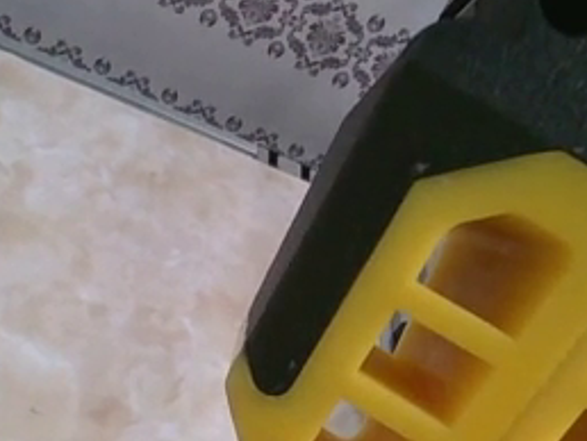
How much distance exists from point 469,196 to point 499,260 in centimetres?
1.1

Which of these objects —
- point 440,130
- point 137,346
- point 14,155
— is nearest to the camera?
point 440,130

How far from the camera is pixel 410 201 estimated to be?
0.077m

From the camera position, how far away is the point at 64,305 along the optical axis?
0.488 m

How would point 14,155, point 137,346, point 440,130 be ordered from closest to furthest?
point 440,130 < point 137,346 < point 14,155

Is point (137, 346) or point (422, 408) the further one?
point (137, 346)

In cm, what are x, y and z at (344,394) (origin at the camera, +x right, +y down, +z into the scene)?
(0.5, 1.7, 8.5)

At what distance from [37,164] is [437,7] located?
33.0 cm

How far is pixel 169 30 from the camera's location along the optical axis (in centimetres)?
71.4

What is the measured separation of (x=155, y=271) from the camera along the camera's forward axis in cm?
54.1

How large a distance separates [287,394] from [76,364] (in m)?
0.398

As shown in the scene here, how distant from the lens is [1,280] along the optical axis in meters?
0.478

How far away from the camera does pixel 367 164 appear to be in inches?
3.03

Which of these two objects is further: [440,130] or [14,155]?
[14,155]

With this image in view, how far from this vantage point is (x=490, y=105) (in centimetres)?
7.4

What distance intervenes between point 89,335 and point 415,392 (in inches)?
16.42

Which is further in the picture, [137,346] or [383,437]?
[137,346]

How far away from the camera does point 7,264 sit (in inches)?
19.24

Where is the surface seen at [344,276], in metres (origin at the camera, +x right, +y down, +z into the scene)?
(0.005, 0.005, 0.081)

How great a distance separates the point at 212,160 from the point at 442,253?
57.4cm

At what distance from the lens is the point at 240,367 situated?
85 mm

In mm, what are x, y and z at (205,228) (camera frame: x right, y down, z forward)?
(-59, 6, 594)

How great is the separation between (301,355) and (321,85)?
26.37 inches
